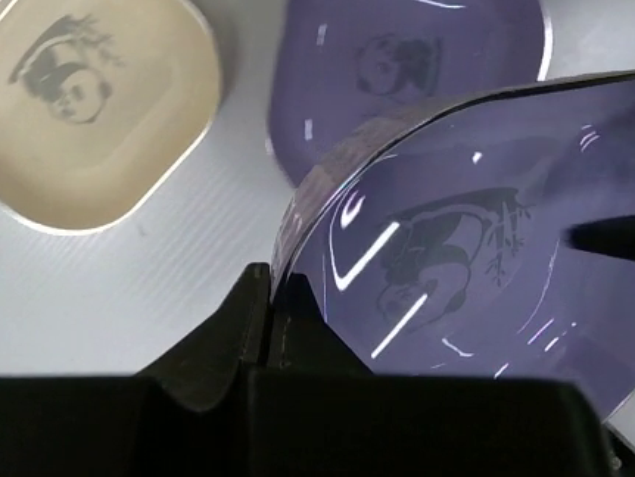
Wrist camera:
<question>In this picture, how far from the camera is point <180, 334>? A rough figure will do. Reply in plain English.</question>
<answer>I'd say 37 centimeters.</answer>
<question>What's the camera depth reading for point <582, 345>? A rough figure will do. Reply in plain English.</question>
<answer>It's roughly 20 centimeters from the lens.</answer>
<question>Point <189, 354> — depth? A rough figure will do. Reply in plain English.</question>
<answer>I'd estimate 9 centimeters.</answer>
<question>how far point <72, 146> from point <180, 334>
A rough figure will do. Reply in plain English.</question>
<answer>Roughly 13 centimeters in a straight line.</answer>
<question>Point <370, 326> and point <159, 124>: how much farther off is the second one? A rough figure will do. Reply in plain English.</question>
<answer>That's about 14 centimeters.</answer>
